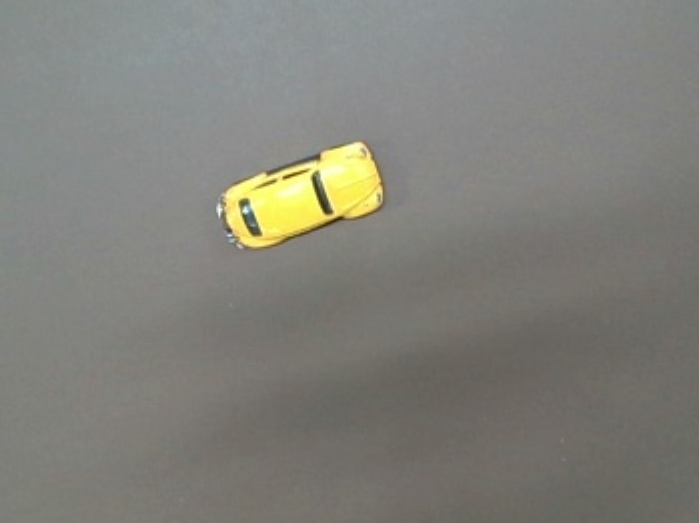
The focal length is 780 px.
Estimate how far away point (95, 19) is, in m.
0.496
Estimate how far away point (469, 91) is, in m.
0.512
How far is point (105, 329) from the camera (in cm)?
55.1
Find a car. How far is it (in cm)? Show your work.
Pixel: (301, 195)
Opposite edges: (224, 223), (378, 172)
Span in the image = sqrt((378 - 224)^2 + (223 - 172)^2) = 162 px
Physical span ≈ 10.7 cm
Distance = focal length * physical span / span in the image = 780 * 10.7 / 162 = 51.5 cm
